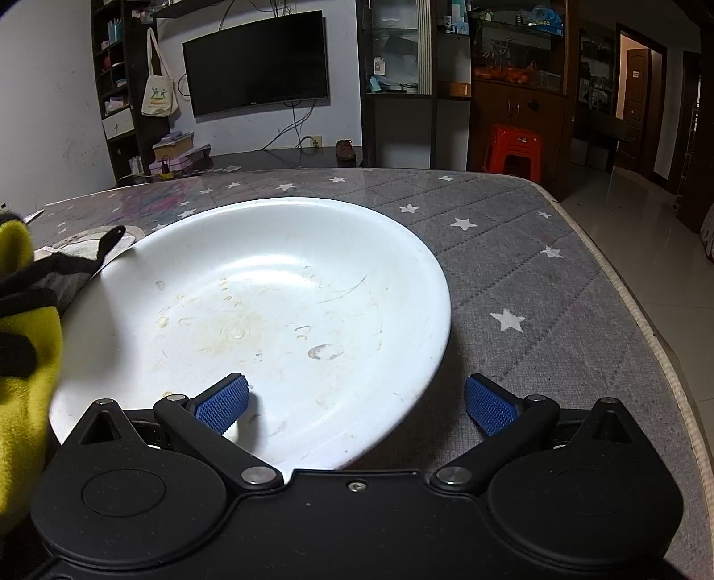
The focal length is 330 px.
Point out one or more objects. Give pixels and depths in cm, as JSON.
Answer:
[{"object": "red stool", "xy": [516, 150], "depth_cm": 161.4}, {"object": "TV", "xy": [257, 63], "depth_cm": 176.4}, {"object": "wide white bowl", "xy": [277, 286], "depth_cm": 22.0}]

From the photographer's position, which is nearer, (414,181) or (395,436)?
(395,436)

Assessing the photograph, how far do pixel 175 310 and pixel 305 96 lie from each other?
2.173 meters

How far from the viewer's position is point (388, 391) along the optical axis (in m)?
0.110

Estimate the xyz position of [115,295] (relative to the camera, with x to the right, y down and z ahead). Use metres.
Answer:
(-0.164, 0.000, 0.183)

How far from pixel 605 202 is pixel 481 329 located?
9.513 ft

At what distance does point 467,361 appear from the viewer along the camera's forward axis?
0.554ft

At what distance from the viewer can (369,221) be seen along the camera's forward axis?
0.215m

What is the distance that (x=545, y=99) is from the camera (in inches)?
63.82

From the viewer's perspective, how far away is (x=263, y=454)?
0.125 metres

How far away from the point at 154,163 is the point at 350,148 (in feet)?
4.900

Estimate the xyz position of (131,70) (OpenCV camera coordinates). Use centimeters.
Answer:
(-162.9, -162.9, 156.4)

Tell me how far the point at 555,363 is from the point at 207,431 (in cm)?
17.4

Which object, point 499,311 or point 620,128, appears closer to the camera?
point 499,311

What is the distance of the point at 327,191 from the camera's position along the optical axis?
0.381 metres

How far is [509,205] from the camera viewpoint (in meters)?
0.338

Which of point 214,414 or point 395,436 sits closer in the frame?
point 214,414

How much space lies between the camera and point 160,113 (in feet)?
6.293
